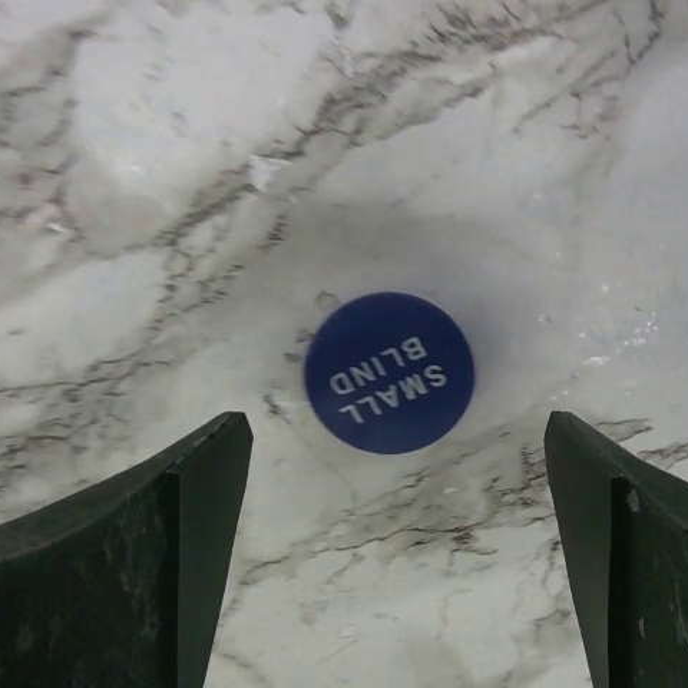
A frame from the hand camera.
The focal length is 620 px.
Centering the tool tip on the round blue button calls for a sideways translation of 0.3 centimeters left.
